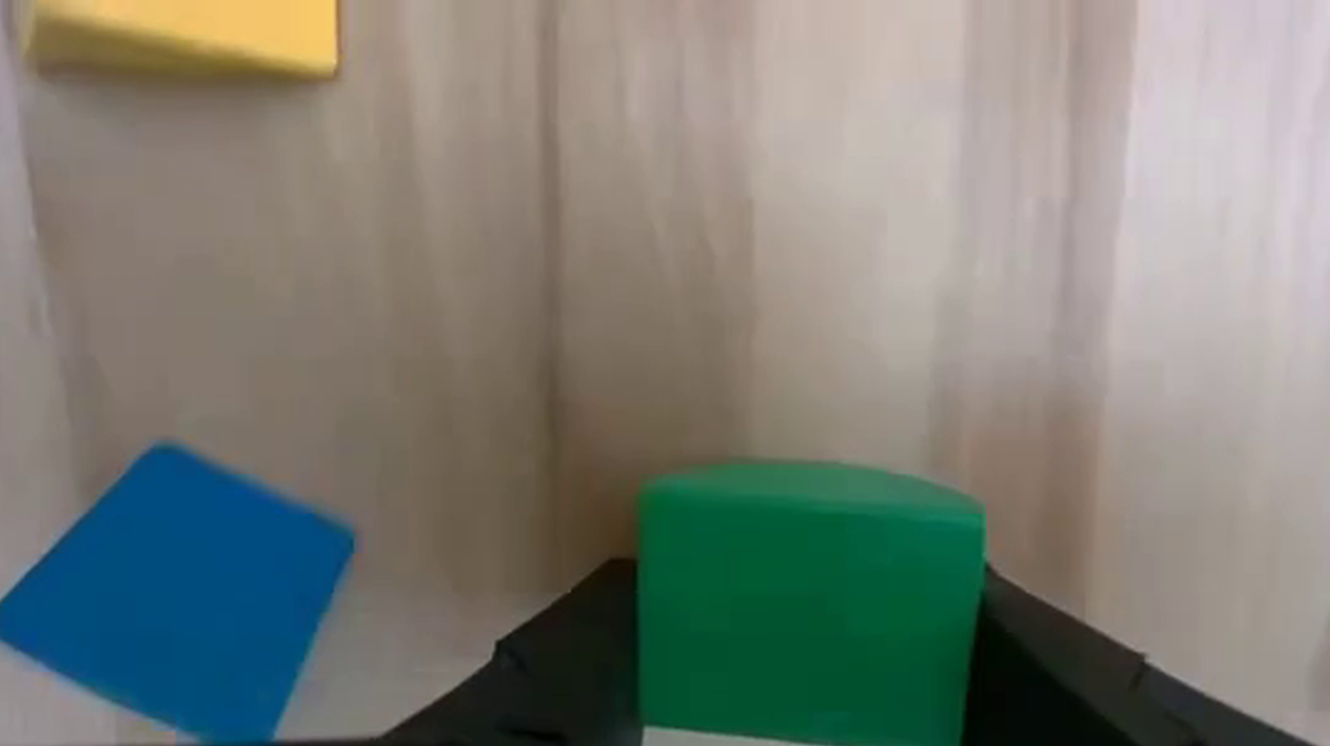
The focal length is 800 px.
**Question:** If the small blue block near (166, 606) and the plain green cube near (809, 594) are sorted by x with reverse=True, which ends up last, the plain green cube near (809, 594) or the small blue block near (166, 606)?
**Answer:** the small blue block

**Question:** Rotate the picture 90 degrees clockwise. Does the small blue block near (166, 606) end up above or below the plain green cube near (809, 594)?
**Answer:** above

